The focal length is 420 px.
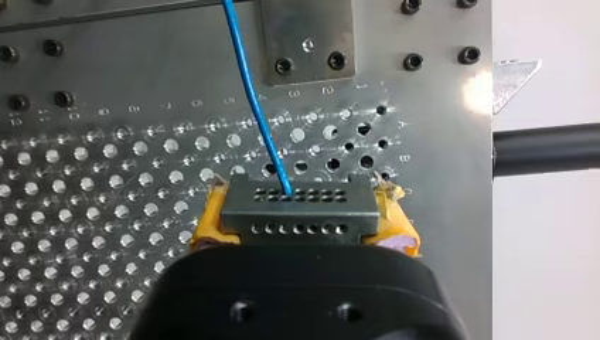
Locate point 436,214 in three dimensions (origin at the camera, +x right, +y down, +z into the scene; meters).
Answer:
(0.084, 0.024, 0.258)

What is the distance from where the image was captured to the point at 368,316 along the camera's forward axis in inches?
2.92

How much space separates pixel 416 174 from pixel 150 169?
0.166 m

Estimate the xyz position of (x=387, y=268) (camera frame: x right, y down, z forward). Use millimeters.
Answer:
(18, 19, 86)

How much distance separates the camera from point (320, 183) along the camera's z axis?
5.38 inches

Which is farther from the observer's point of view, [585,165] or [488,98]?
[585,165]

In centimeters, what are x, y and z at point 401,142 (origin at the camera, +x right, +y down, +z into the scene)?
(6.0, -1.9, 25.0)

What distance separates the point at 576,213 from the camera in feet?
0.932

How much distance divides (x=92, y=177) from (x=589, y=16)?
319 millimetres

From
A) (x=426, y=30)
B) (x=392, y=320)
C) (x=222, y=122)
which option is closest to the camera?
(x=392, y=320)

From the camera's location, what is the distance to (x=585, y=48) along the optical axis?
0.254 m

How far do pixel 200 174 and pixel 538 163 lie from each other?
8.51 inches

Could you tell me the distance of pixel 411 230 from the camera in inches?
5.10

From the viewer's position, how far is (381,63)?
0.242m

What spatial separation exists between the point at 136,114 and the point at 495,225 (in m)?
0.247

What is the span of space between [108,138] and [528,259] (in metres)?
0.291

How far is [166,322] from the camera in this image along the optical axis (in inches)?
2.91

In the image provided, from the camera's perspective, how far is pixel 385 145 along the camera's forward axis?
0.830 ft

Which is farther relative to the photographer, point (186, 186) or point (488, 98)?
point (186, 186)

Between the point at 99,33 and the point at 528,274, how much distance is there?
31.9cm

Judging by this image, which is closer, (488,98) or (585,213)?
(488,98)

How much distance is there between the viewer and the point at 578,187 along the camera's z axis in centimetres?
28.0

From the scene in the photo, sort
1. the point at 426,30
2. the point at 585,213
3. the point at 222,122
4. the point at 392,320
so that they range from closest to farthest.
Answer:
the point at 392,320, the point at 426,30, the point at 222,122, the point at 585,213
